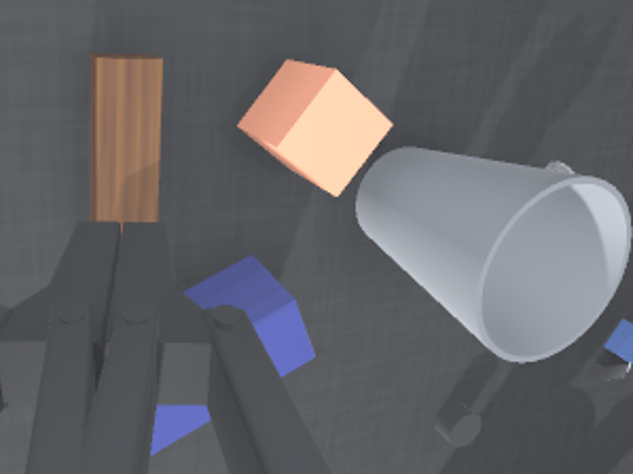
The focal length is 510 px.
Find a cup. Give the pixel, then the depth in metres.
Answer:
(532, 265), 0.314 metres

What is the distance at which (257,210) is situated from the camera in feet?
0.94

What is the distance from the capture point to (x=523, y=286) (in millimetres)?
312

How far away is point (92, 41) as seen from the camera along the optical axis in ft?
0.66

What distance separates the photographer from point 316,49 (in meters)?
0.26

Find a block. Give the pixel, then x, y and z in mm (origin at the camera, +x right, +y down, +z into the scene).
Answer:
(125,136), at (-84, -45, 207)
